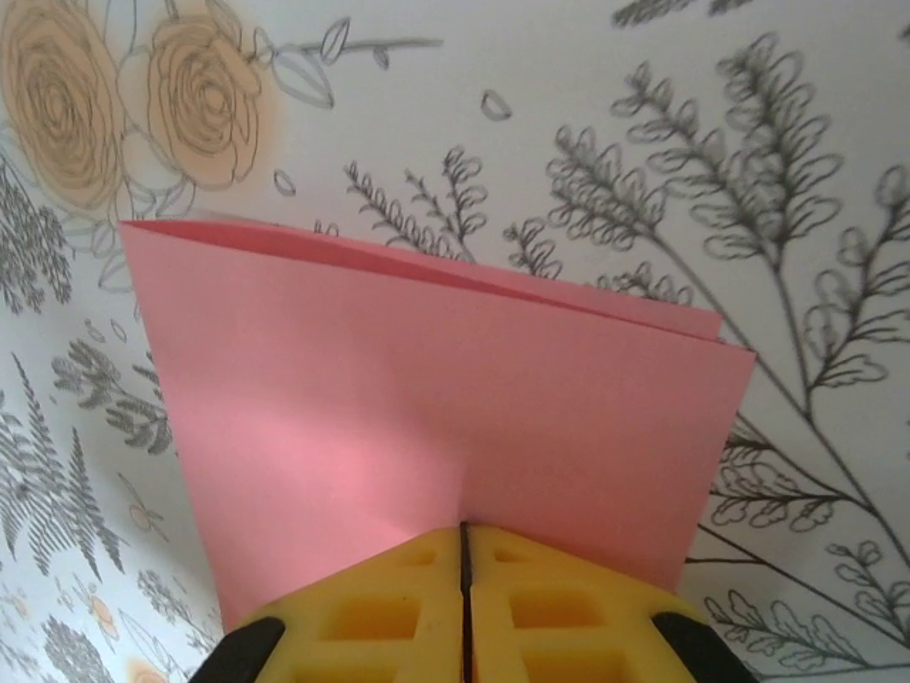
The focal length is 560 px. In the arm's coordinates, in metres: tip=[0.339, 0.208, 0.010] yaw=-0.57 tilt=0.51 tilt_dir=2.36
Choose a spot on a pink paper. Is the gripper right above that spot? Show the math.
Pink paper: pixel (359, 411)
Where the gripper would land: (468, 550)
Error right in the picture ≈ -0.018 m
Error up in the picture ≈ 0.024 m
Picture right, in the arm's axes = (cos(yaw), sin(yaw)) = (cos(-0.57), sin(-0.57)) = (0.842, -0.540)
Picture up, in the arm's axes = (-sin(yaw), cos(yaw)) = (0.540, 0.842)
Move = error right × picture right + error up × picture up = -0.018 × (0.842, -0.540) + 0.024 × (0.540, 0.842) = (-0.002, 0.030) m
Target = tip + move = (0.339, 0.208) + (-0.002, 0.030) = (0.337, 0.238) m
Distance to move = √((-0.002)² + 0.030²) = 0.030 m
Lined up (within 0.02 m)? 0.030 ≥ 0.02, so no
